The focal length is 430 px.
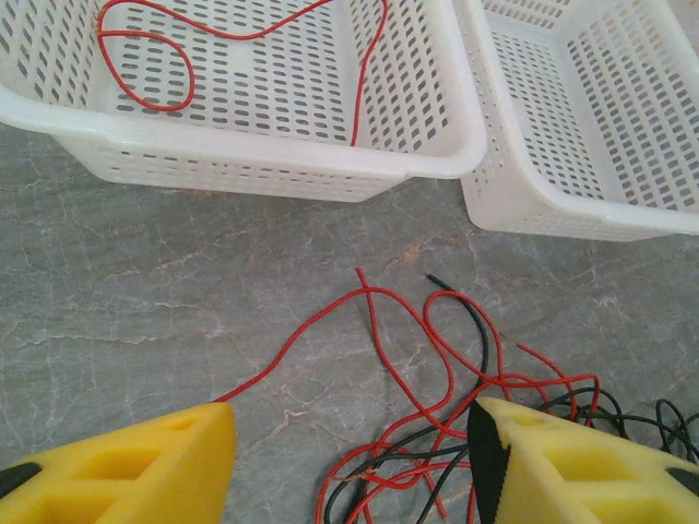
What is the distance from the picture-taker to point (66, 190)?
266 mm

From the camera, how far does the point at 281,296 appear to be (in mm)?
288

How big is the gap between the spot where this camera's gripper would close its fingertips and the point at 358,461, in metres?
0.19

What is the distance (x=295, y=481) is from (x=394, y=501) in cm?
6.5

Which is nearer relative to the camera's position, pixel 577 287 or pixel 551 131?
pixel 577 287

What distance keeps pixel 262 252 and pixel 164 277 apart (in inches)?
2.57

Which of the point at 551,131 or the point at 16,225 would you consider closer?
the point at 16,225

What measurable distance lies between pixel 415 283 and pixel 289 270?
0.10 m

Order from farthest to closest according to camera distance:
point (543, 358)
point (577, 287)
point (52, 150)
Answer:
point (577, 287), point (543, 358), point (52, 150)

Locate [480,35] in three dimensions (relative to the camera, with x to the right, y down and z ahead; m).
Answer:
(0.096, -0.160, 0.300)

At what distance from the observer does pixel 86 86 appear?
27.5cm

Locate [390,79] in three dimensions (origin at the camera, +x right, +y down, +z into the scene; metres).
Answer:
(0.036, -0.145, 0.337)

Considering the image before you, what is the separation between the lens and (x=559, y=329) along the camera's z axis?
0.36 meters

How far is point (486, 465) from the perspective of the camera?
0.08m

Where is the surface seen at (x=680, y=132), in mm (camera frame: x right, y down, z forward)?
(321, -124, 405)

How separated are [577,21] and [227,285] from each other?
51.1 centimetres

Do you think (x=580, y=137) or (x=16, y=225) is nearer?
(x=16, y=225)

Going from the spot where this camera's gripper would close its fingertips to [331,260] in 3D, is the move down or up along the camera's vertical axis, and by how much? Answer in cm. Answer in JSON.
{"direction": "up", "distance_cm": 3.7}

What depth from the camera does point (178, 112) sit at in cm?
30.7

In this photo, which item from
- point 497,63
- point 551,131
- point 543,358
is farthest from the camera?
point 551,131

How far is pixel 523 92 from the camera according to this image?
1.525 ft

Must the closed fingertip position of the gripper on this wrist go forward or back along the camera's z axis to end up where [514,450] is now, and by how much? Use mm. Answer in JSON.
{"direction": "back", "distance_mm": 25}

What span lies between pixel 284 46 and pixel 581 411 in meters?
0.39

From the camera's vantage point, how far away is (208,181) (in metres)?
0.27

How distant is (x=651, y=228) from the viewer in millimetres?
288

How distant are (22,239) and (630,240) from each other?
1.624ft

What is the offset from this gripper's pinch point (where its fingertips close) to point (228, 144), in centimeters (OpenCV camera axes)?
(-5.4, -8.9, 10.2)
